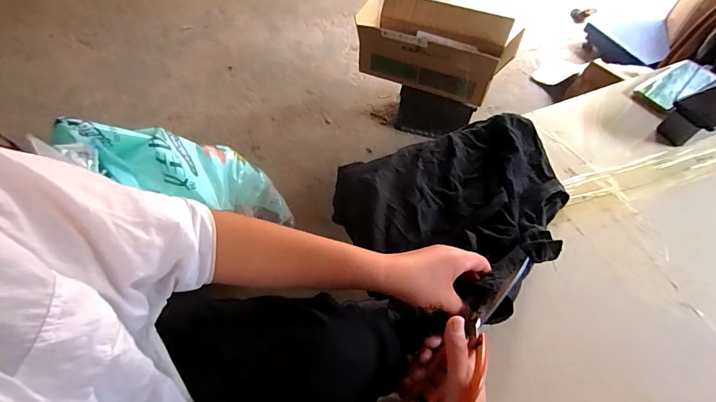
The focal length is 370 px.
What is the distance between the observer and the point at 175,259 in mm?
330

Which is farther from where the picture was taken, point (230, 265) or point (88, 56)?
point (88, 56)

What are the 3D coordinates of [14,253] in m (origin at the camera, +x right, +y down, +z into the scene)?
(-0.187, 0.029, 0.193)

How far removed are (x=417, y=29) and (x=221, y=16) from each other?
911mm

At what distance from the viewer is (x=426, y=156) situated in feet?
2.04

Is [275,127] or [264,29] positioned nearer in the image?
[275,127]

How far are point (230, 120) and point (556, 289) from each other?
1.14 meters

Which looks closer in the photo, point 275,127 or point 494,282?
point 494,282

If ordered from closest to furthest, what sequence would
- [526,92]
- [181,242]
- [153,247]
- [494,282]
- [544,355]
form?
[153,247] < [181,242] < [494,282] < [544,355] < [526,92]

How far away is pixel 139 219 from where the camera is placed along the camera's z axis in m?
0.28

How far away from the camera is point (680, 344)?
18.91 inches

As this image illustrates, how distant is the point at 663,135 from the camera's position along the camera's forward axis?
0.67 meters

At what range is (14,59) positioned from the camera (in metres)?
1.45

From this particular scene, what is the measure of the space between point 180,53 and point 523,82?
1339mm

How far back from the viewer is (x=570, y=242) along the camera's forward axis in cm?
55.2

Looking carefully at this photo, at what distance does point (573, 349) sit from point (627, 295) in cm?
11.1

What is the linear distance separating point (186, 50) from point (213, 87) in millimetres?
260

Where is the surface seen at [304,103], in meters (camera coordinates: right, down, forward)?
(-0.196, -0.353, 1.325)

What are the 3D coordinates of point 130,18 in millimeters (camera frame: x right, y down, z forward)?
(-992, -800, 1552)

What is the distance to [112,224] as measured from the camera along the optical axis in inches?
9.91

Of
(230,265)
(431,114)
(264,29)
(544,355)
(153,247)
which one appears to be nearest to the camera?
(153,247)

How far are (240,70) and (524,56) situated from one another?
110.5cm

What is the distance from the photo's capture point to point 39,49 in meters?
1.45
